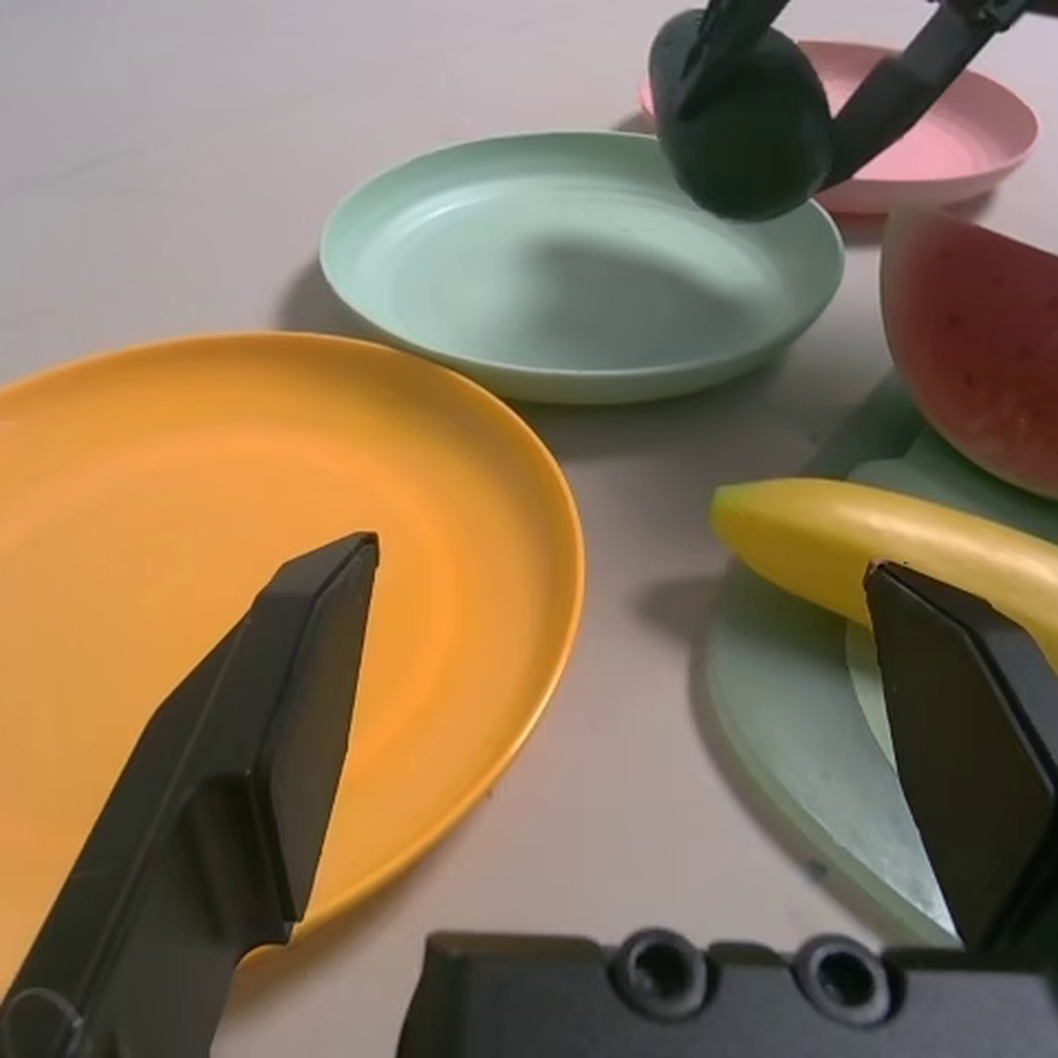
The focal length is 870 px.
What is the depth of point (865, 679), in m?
0.214
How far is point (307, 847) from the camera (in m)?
0.094
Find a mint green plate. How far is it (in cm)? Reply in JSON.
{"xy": [547, 263], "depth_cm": 36.2}
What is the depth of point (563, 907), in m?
0.180
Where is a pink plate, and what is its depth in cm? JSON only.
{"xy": [979, 131], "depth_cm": 45.8}
